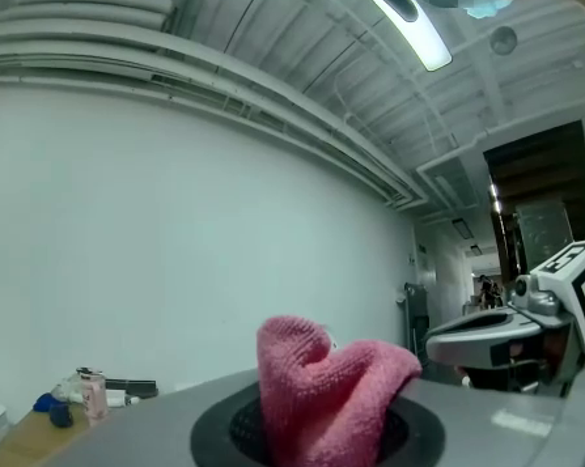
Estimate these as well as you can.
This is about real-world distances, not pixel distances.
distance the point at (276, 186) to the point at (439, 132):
1.80 m
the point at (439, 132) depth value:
1.71 m
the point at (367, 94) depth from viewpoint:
1.56 m
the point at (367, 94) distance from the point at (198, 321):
2.20 m
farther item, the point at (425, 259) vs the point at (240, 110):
the point at (425, 259)
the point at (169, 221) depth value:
1.10 m
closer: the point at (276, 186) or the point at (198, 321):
the point at (198, 321)
